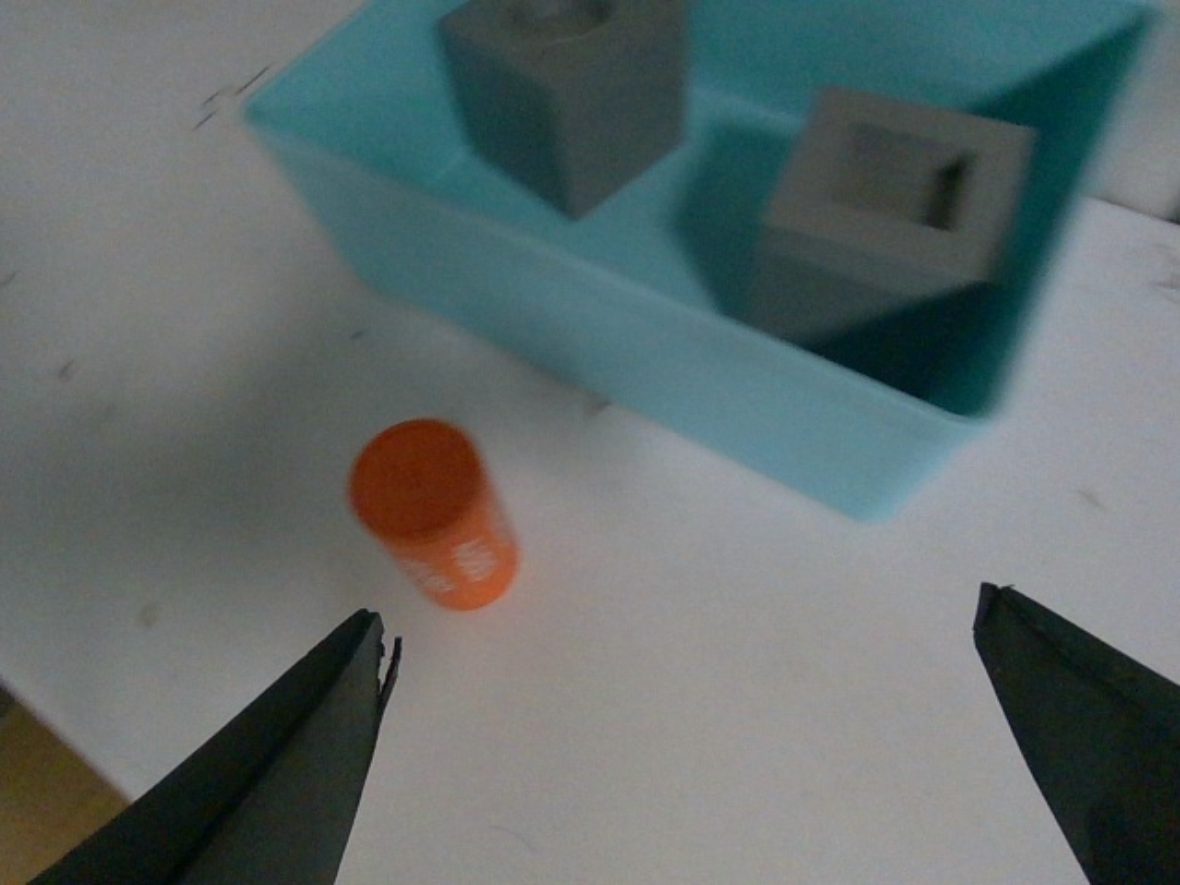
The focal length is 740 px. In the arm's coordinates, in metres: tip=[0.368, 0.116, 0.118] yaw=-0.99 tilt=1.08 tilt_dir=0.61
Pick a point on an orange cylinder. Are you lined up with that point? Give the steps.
Orange cylinder: pixel (437, 511)
Spot straight below the gripper: (637, 794)
Offset right in the picture ≈ -0.063 m
Offset up in the picture ≈ 0.073 m
Picture right, in the arm's axes = (cos(yaw), sin(yaw)) = (cos(-0.99), sin(-0.99)) = (0.549, -0.836)
Picture up, in the arm's axes = (-sin(yaw), cos(yaw)) = (0.836, 0.549)
Move = offset right × picture right + offset up × picture up = -0.063 × (0.549, -0.836) + 0.073 × (0.836, 0.549) = (0.026, 0.093) m
New position = tip + move = (0.368, 0.116) + (0.026, 0.093) = (0.394, 0.209) m
Length of the move = √(0.026² + 0.093²) = 0.097 m
Lined up (within 0.02 m)? 0.097 ≥ 0.02, so no
